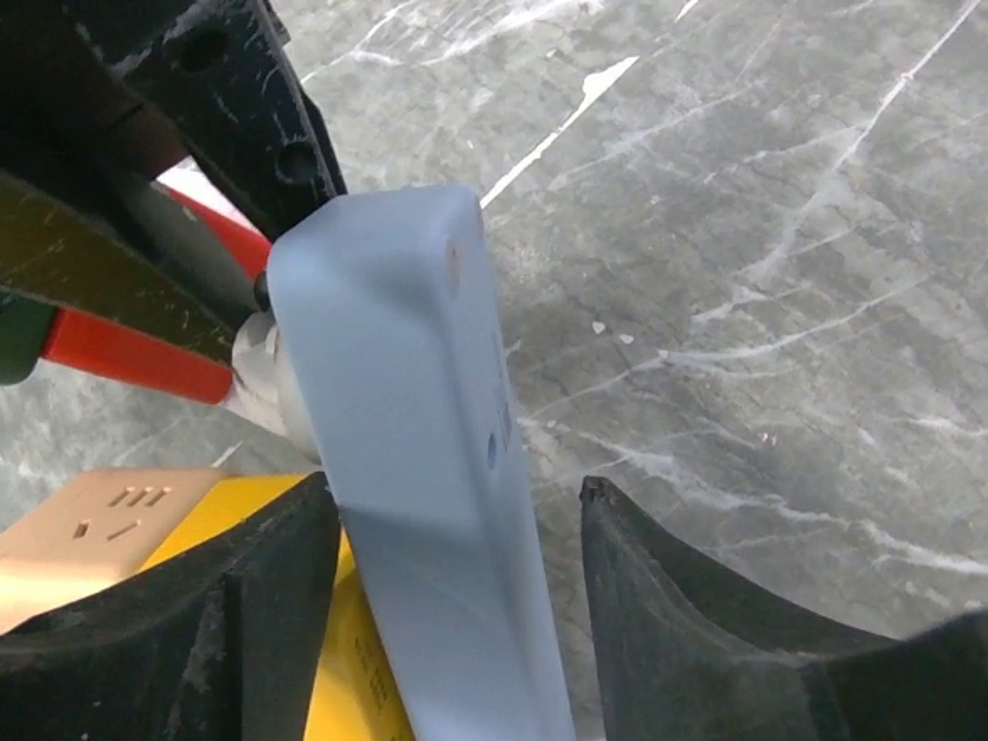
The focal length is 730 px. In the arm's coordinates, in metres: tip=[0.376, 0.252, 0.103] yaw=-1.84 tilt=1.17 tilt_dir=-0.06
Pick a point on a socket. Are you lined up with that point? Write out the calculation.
Socket: at (78, 546)
Going straight down, the gripper lands at: (457, 492)
Offset right in the picture ≈ -0.100 m
Offset up in the picture ≈ -0.009 m
Picture right, in the arm's axes = (cos(yaw), sin(yaw)) = (cos(-1.84), sin(-1.84)) = (-0.266, -0.964)
Picture up, in the arm's axes = (-sin(yaw), cos(yaw)) = (0.964, -0.266)
Move = offset right × picture right + offset up × picture up = -0.100 × (-0.266, -0.964) + (-0.009) × (0.964, -0.266) = (0.018, 0.099) m
New position = tip + move = (0.376, 0.252) + (0.018, 0.099) = (0.394, 0.351) m
Distance to move = √(0.018² + 0.099²) = 0.101 m
Lined up (within 0.02 m)? 0.101 ≥ 0.02, so no
